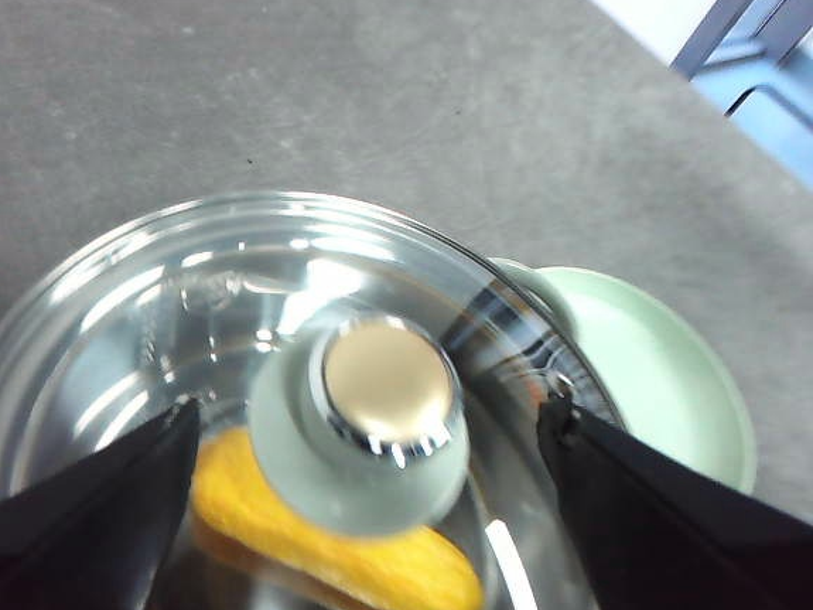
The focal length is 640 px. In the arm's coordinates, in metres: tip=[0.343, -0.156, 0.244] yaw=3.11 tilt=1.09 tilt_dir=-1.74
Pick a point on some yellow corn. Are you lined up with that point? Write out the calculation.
Yellow corn: pixel (334, 548)
Where the gripper would land if lowered vertically: (312, 529)
Offset right in the picture ≈ 0.023 m
Offset up in the picture ≈ 0.025 m (measured in the arm's xy plane; from this camera angle, the point appears below the landing spot)
Picture right, in the arm's axes = (cos(yaw), sin(yaw)) = (cos(3.11), sin(3.11)) = (-1.000, 0.032)
Picture up, in the arm's axes = (-sin(yaw), cos(yaw)) = (-0.032, -1.000)
Move = offset right × picture right + offset up × picture up = 0.023 × (-1.000, 0.032) + 0.025 × (-0.032, -1.000) = (-0.024, -0.024) m
New position = tip + move = (0.343, -0.156) + (-0.024, -0.024) = (0.319, -0.180) m
Length of the move = √((-0.024)² + (-0.024)²) = 0.034 m
Lined up (within 0.02 m)? 0.034 ≥ 0.02, so no
